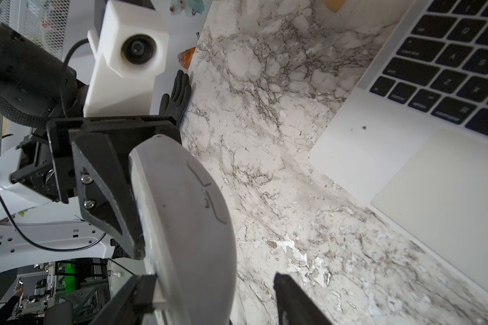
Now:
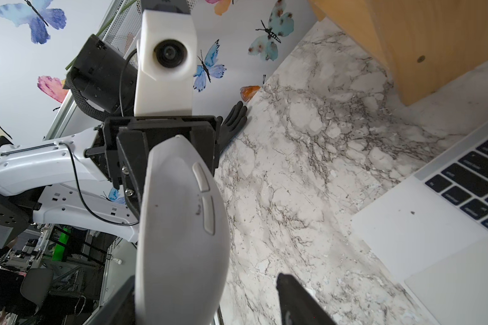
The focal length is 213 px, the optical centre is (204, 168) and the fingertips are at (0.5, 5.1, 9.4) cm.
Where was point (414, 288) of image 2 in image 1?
[381, 207]
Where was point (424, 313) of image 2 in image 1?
[396, 228]
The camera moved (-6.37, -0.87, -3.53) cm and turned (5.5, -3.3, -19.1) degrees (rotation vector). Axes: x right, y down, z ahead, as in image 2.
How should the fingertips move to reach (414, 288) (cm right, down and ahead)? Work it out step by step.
Same point in image 1: (381, 207)
Lens distortion: small
Corrected for the turn = (381, 207) rotated by (-5.5, 3.3, 19.1) degrees = (381, 294)
Disparity in x = 381 - 414 = -33 px
Pixels from centre = 381 - 204 = 177 px
Depth = (focal length * move right - pixels from centre * move ahead) / disparity = (213 * (-6.37) - 177 * (-3.53)) / (-33) = (-1356.81 - (-624.81)) / (-33) = -732 / (-33) = 22.2 cm
Right of the camera ≈ 21.9 cm
Down from the camera ≈ 11.7 cm
Offset = (right, down, depth) - fingertips = (21.9, 11.7, 22.2) - (0.5, 5.1, 9.4) = (21.4, 6.6, 12.8) cm
Between the fingers? no
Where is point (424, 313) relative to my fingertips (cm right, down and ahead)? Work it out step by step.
Same point in image 1: (396, 228)
Lens distortion: small
Corrected for the turn = (396, 228) rotated by (-5.5, 3.3, 19.1) degrees = (392, 323)
Disparity in x = 392 - 424 = -32 px
Pixels from centre = 392 - 204 = 188 px
Depth = (focal length * move right - pixels from centre * move ahead) / disparity = (213 * (-6.37) - 188 * (-3.53)) / (-32) = (-1356.81 - (-663.64)) / (-32) = -693.17 / (-32) = 21.7 cm
Right of the camera ≈ 22.5 cm
Down from the camera ≈ 13.8 cm
Offset = (right, down, depth) - fingertips = (22.5, 13.8, 21.7) - (0.5, 5.1, 9.4) = (22.0, 8.7, 12.3) cm
Between the fingers? no
